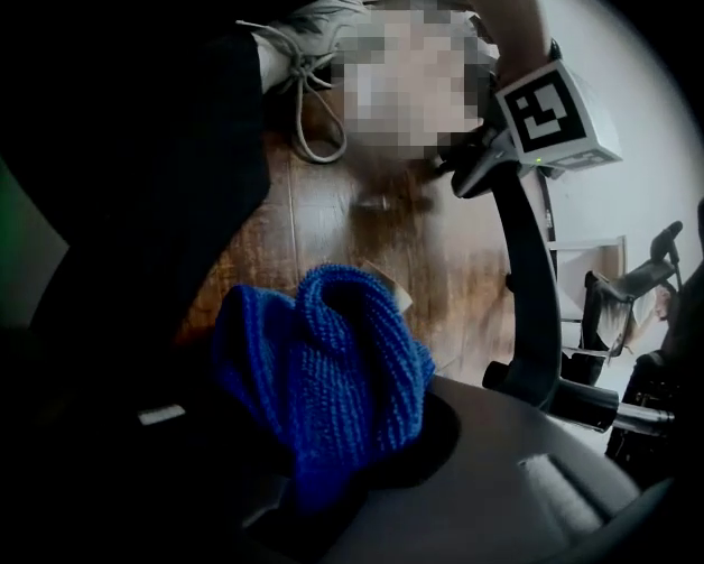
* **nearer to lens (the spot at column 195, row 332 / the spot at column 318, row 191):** The spot at column 195, row 332
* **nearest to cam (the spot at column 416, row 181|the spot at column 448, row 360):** The spot at column 416, row 181
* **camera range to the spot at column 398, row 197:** 188 mm
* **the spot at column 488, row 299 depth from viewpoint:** 313 mm
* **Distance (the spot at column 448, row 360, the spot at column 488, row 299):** 172 mm
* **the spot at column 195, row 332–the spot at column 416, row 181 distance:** 297 mm
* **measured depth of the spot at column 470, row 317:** 277 mm
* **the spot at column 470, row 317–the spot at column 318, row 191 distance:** 323 mm
